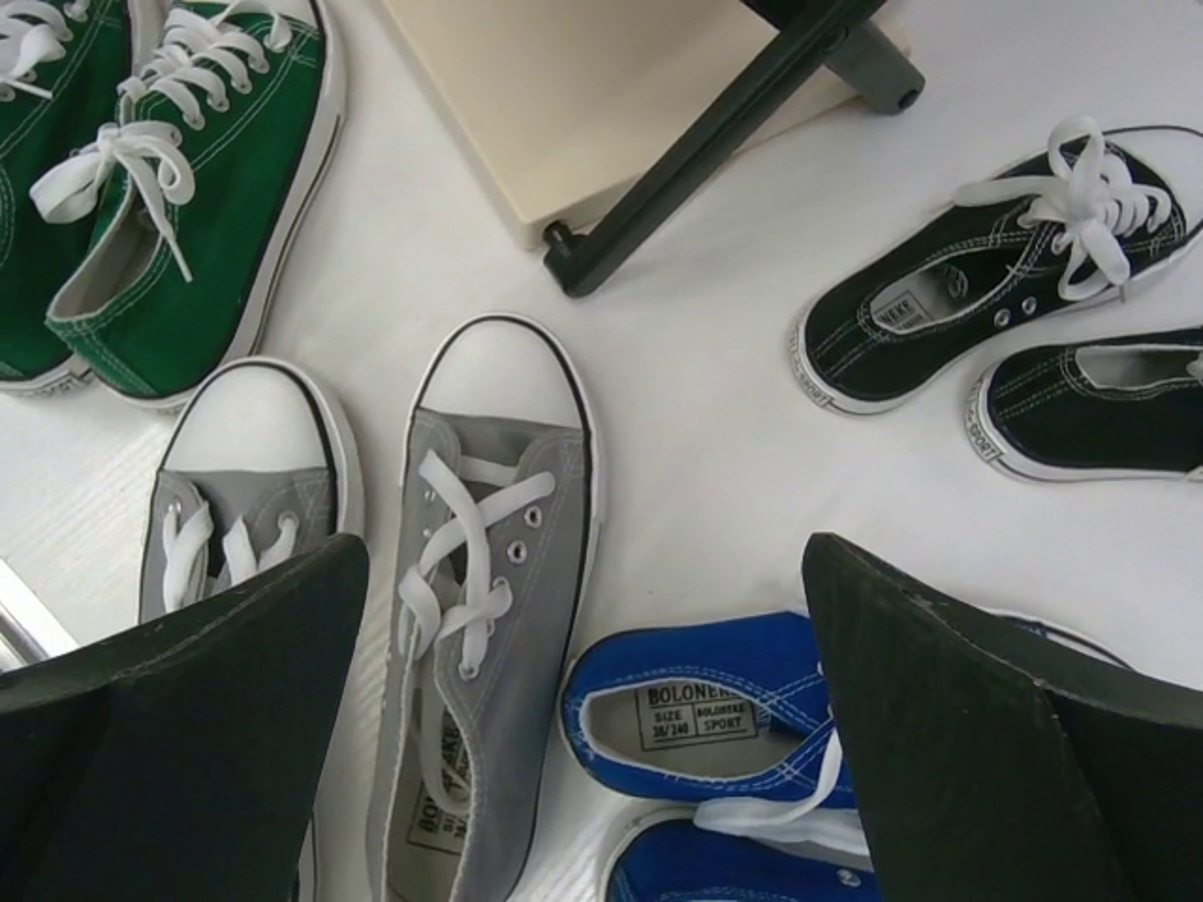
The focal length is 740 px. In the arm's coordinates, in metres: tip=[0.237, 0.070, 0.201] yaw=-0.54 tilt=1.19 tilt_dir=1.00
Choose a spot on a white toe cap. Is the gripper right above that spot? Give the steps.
White toe cap: pixel (499, 367)
Spot straight below the gripper: (557, 628)
Error right in the picture ~ -0.028 m
Error up in the picture ~ 0.108 m
Picture right, in the arm's axes = (cos(yaw), sin(yaw)) = (cos(-0.54), sin(-0.54)) = (0.858, -0.514)
Picture up, in the arm's axes = (-sin(yaw), cos(yaw)) = (0.514, 0.858)
Move = error right * picture right + error up * picture up = -0.028 * (0.858, -0.514) + 0.108 * (0.514, 0.858) = (0.031, 0.107) m
New position = tip + move = (0.237, 0.070) + (0.031, 0.107) = (0.268, 0.177) m
Distance to move = sqrt(0.031**2 + 0.107**2) = 0.111 m
Lined up (within 0.02 m)? 0.111 >= 0.02, so no
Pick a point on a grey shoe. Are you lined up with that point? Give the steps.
Grey shoe: pixel (499, 478)
Spot straight below the gripper: (557, 628)
Error right in the picture ~ -0.025 m
Error up in the picture ~ 0.057 m
Picture right, in the arm's axes = (cos(yaw), sin(yaw)) = (cos(-0.54), sin(-0.54)) = (0.858, -0.514)
Picture up, in the arm's axes = (-sin(yaw), cos(yaw)) = (0.514, 0.858)
Move = error right * picture right + error up * picture up = -0.025 * (0.858, -0.514) + 0.057 * (0.514, 0.858) = (0.008, 0.062) m
New position = tip + move = (0.237, 0.070) + (0.008, 0.062) = (0.245, 0.132) m
Distance to move = sqrt(0.008**2 + 0.062**2) = 0.063 m
Lined up (within 0.02 m)? 0.063 >= 0.02, so no
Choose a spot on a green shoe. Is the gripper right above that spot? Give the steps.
Green shoe: pixel (181, 299)
Spot straight below the gripper: (557, 628)
Error right in the picture ~ -0.161 m
Error up in the picture ~ 0.130 m
Picture right, in the arm's axes = (cos(yaw), sin(yaw)) = (cos(-0.54), sin(-0.54)) = (0.858, -0.514)
Picture up, in the arm's axes = (-sin(yaw), cos(yaw)) = (0.514, 0.858)
Move = error right * picture right + error up * picture up = -0.161 * (0.858, -0.514) + 0.130 * (0.514, 0.858) = (-0.071, 0.194) m
New position = tip + move = (0.237, 0.070) + (-0.071, 0.194) = (0.166, 0.264) m
Distance to move = sqrt((-0.071)**2 + 0.194**2) = 0.207 m
Lined up (within 0.02 m)? 0.207 >= 0.02, so no
